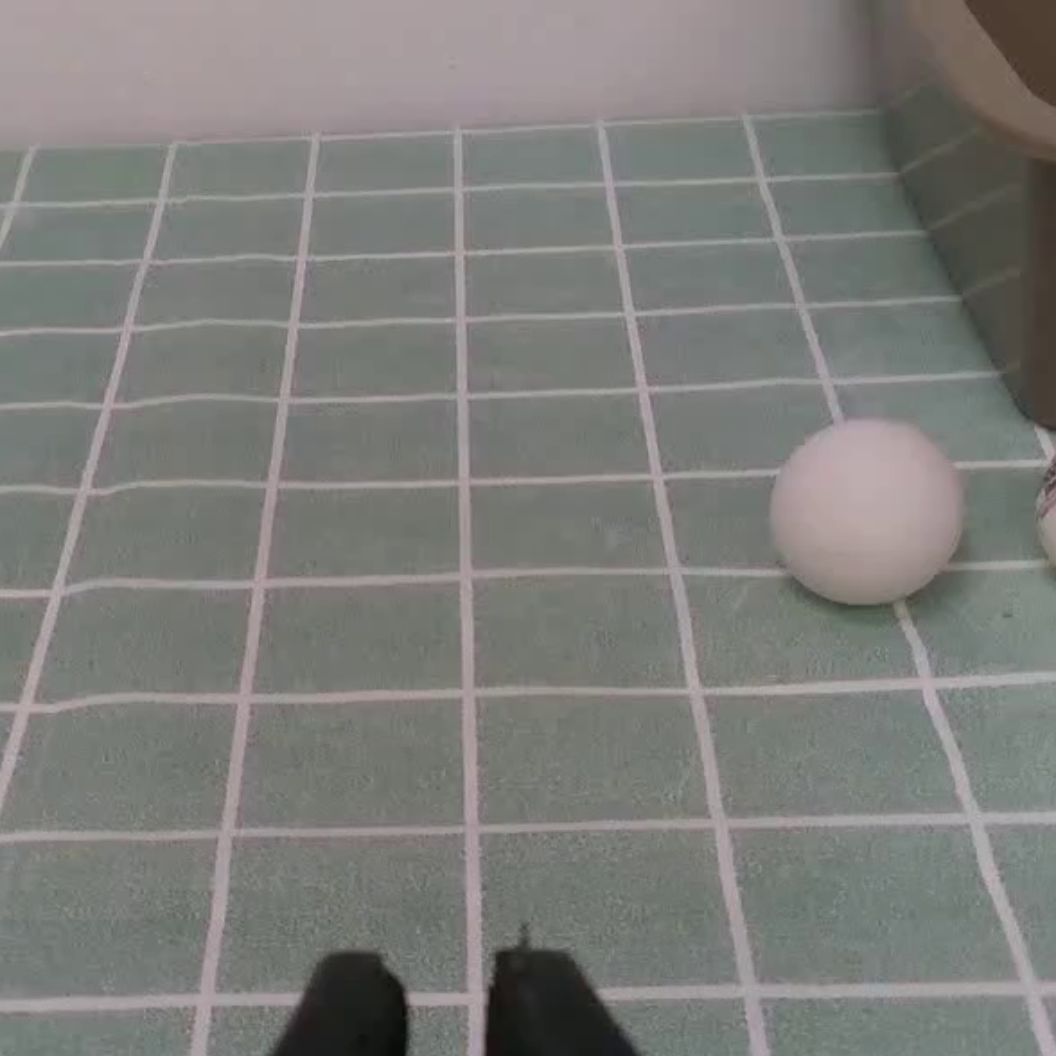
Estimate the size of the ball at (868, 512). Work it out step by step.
True size ~ 3.9 cm
Edge pixels: (771, 512), (963, 512)
Size in the image = 963 - 771 = 192 px
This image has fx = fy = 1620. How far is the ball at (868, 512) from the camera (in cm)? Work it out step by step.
Depth = focal length * true size / size in the image = 1620 * 3.9 / 192 = 32.9 cm
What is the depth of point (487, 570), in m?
0.374
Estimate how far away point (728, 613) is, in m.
0.360
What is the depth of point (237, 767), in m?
0.330
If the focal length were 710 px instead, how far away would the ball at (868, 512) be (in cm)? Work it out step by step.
Depth = focal length * true size / size in the image = 710 * 3.9 / 192 = 14.4 cm
